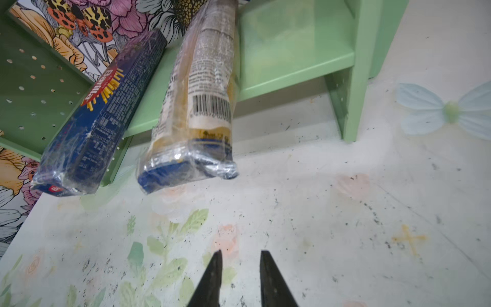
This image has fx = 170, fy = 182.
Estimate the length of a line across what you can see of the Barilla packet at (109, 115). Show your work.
Physical size ≈ 6.2 cm
Edge pixels: (81, 102), (128, 124)
Apparent size = √((128 − 81)² + (124 − 102)²) = 52 px
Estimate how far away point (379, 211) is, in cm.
18.1
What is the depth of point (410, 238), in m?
0.162
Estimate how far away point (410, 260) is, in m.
0.156
